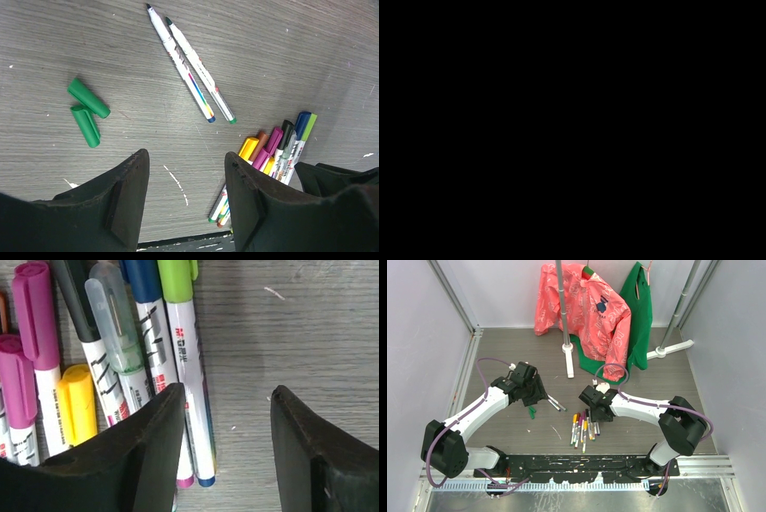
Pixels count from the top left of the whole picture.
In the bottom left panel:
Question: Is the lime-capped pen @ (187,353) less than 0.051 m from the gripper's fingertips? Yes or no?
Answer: yes

